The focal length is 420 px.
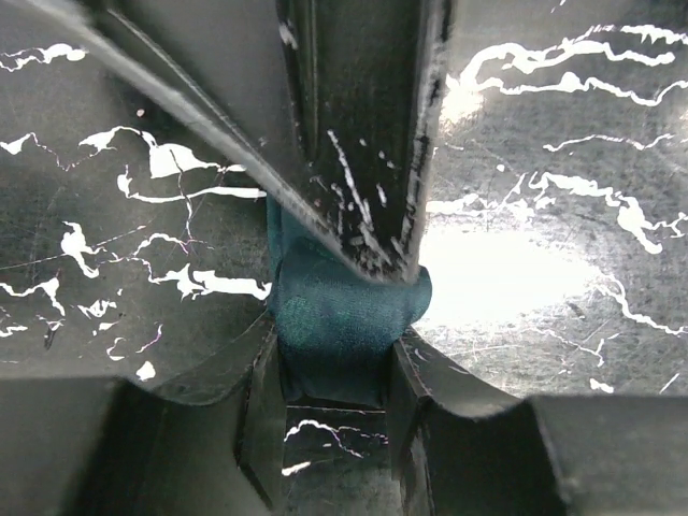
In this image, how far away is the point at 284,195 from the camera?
0.084 meters

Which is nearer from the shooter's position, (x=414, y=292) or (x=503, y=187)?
(x=414, y=292)

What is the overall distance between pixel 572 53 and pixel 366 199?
13.4 centimetres

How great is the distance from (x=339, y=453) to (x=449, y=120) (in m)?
0.130

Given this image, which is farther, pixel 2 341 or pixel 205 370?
pixel 2 341

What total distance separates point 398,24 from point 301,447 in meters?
0.137

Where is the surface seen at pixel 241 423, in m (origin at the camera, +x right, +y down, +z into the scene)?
(-0.019, 0.029, 0.075)

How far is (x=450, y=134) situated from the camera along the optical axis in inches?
6.25

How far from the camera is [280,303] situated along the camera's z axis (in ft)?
0.382

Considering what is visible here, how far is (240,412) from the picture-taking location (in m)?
0.075

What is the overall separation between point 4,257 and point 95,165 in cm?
4.9

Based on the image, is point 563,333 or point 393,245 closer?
point 393,245

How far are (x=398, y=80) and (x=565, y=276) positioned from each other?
0.118m

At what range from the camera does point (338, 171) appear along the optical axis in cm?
7.9

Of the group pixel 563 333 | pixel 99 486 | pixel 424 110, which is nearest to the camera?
pixel 99 486

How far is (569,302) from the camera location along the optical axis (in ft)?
0.501

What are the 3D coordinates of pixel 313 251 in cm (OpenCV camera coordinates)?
(-1.0, -0.3, 12.5)

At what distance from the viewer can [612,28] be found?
0.161 m

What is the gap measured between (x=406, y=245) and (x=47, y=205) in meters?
0.148

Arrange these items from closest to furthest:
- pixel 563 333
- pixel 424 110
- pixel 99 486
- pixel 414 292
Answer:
pixel 99 486 < pixel 424 110 < pixel 414 292 < pixel 563 333

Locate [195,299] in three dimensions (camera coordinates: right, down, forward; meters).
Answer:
(-0.056, 0.014, 0.156)

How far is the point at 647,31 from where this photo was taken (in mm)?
160

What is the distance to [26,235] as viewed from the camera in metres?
0.159
